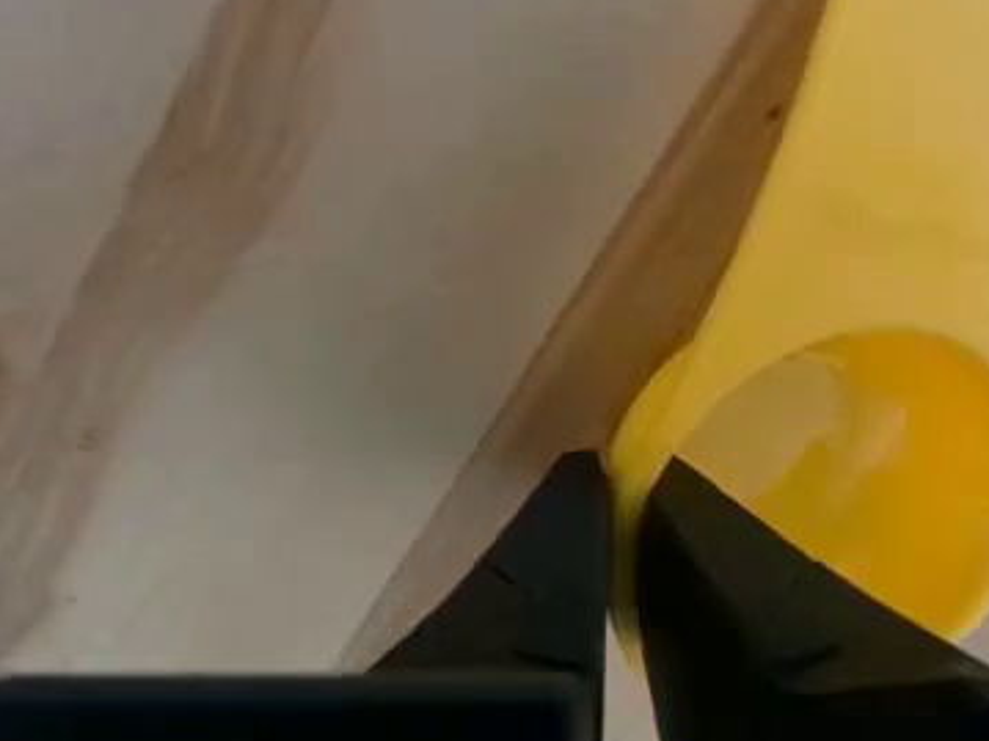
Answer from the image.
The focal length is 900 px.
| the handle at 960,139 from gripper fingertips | 2 inches |
